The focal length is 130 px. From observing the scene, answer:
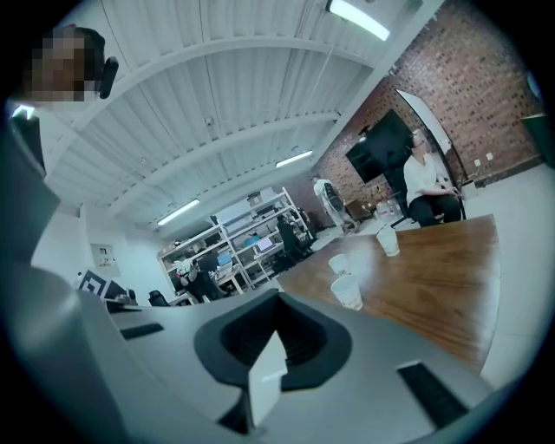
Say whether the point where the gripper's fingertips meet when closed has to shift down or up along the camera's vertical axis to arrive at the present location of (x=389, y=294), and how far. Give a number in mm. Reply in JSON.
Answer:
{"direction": "down", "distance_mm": 152}

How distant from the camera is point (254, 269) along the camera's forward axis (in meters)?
3.73

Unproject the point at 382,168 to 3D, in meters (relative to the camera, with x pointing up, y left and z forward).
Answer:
(0.842, -1.734, 1.713)

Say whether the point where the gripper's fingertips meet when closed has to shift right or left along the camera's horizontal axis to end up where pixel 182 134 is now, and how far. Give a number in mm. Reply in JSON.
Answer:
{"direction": "left", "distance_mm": 1380}

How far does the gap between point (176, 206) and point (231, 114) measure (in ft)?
9.26

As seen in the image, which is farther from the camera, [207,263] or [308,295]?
[207,263]

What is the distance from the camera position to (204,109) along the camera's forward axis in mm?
1308

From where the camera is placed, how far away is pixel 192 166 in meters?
2.20

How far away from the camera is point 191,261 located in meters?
1.71

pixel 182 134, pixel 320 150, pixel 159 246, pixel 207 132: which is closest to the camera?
pixel 182 134

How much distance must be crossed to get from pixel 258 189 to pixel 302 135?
198.1cm

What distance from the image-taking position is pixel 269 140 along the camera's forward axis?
2727 mm

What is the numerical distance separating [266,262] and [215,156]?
302.0 centimetres

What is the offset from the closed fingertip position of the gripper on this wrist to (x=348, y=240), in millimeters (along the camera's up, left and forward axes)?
(-90, -499, 726)

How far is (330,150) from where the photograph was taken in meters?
3.45

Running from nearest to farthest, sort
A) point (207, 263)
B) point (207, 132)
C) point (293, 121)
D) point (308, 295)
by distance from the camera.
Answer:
point (308, 295) → point (207, 132) → point (293, 121) → point (207, 263)

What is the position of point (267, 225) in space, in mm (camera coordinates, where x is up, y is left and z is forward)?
(-215, 345, 4724)

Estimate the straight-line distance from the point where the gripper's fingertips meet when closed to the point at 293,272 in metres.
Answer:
0.80

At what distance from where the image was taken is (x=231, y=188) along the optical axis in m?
3.58

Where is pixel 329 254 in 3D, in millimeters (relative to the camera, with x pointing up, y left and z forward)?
(-222, -340, 789)

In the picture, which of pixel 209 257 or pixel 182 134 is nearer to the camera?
pixel 182 134

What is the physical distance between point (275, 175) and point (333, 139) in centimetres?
203.2

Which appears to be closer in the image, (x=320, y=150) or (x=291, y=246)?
(x=291, y=246)

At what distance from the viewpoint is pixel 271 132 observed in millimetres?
2230

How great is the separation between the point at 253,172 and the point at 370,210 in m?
3.41

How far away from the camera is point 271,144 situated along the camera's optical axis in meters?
2.89

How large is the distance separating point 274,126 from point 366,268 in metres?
2.65
